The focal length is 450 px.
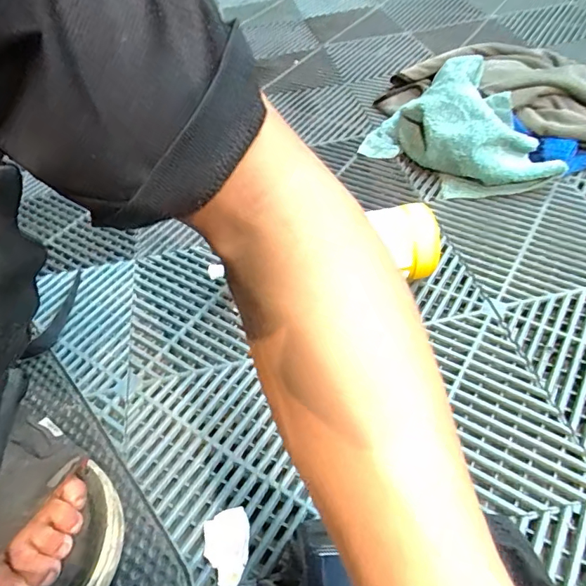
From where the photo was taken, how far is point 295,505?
1.248ft

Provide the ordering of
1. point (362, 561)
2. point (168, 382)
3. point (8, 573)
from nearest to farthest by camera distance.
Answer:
point (362, 561)
point (8, 573)
point (168, 382)

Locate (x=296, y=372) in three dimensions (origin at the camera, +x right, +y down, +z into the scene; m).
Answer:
(0.001, 0.031, 0.180)

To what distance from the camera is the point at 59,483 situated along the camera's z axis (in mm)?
356

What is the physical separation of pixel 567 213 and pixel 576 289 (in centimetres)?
13.4

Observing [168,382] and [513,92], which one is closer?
[168,382]

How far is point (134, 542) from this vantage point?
1.193ft

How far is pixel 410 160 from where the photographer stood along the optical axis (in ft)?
2.25

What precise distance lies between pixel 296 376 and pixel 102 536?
0.27 meters

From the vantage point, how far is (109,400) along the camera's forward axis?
457 mm

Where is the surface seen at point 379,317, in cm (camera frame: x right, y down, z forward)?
(3.4, 0.9, 17.6)

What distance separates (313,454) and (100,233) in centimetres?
55.4

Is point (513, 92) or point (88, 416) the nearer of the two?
point (88, 416)

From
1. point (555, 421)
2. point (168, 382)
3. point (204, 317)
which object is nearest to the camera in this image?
point (555, 421)

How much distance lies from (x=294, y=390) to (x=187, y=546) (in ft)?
0.86

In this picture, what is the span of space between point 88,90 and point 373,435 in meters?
0.15

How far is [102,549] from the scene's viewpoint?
1.106 feet

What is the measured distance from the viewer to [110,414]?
0.45 metres

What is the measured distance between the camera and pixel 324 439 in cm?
17.2

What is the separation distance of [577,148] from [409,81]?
0.954ft

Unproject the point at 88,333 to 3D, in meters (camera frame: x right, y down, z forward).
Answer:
(-0.238, 0.047, 0.527)

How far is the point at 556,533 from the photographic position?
35.4 cm

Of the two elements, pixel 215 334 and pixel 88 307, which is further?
pixel 88 307
